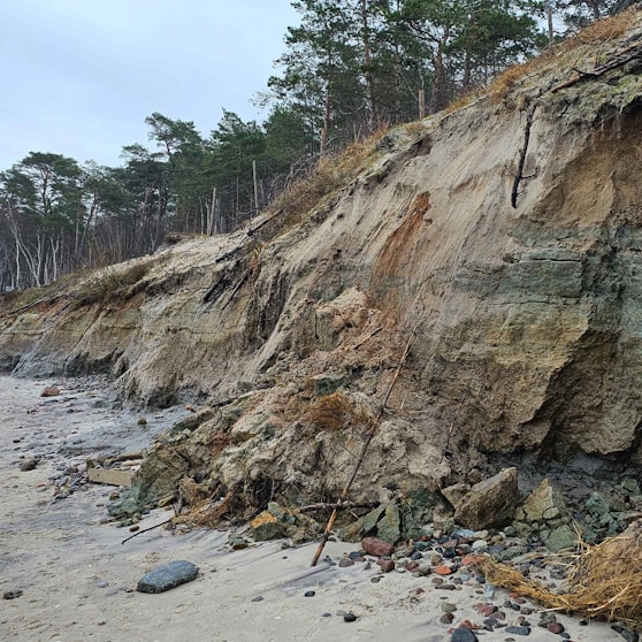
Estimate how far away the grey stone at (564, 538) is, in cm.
369.9
